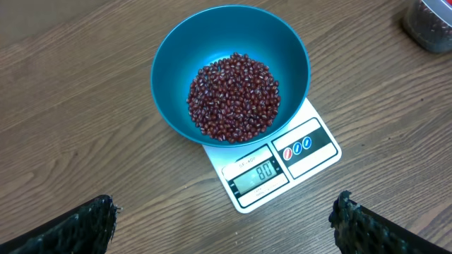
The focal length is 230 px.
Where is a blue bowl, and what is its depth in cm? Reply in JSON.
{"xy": [228, 29], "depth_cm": 28.7}
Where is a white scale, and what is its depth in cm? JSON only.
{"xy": [261, 168], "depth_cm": 28.8}
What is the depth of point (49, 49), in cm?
40.4
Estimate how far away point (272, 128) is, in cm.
26.1
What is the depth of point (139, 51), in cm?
38.4
